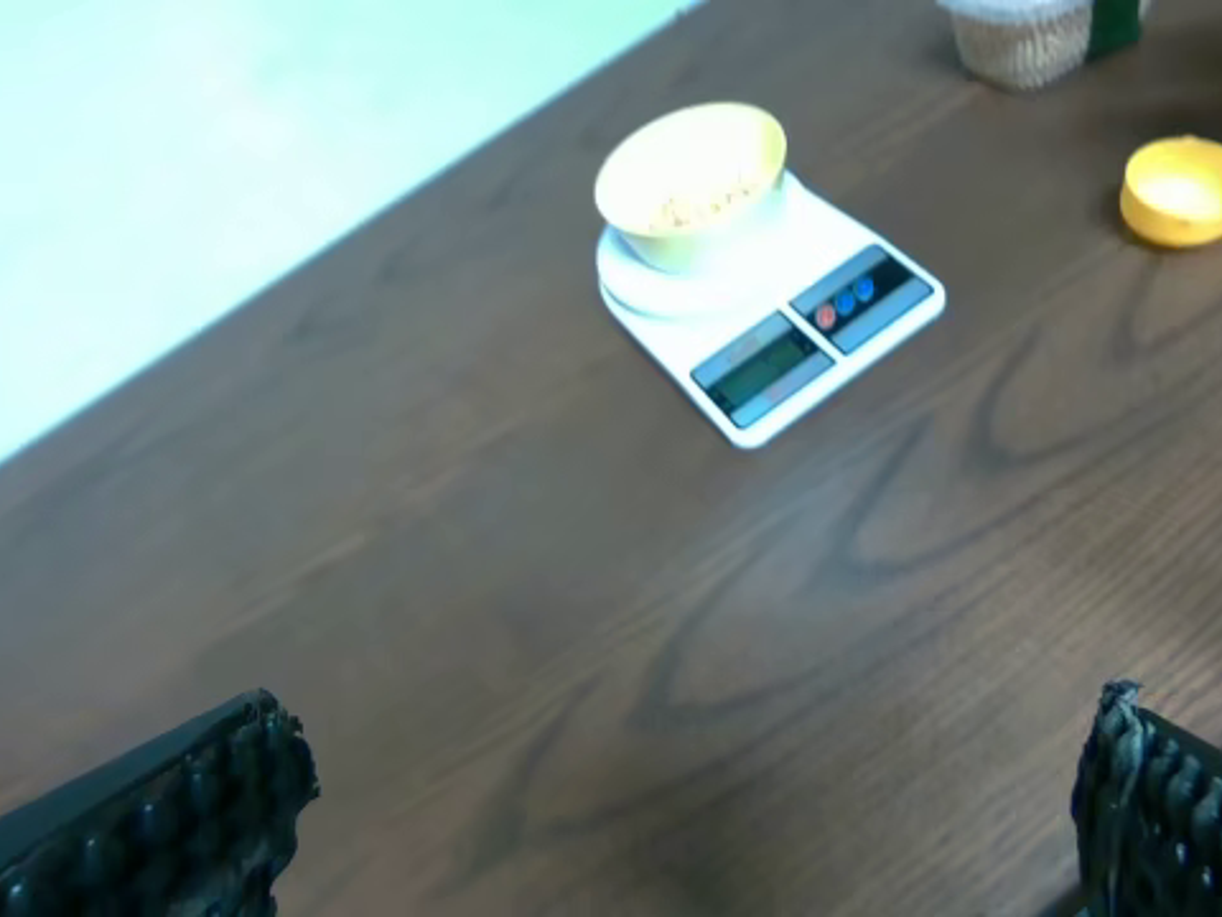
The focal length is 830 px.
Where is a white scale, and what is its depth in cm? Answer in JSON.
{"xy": [767, 327], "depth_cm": 48.8}
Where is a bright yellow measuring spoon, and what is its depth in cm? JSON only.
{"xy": [1190, 192], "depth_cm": 45.2}
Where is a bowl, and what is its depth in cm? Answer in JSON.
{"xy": [686, 187], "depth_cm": 54.2}
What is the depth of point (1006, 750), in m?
0.338
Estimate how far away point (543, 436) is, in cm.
52.3
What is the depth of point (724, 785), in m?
0.364
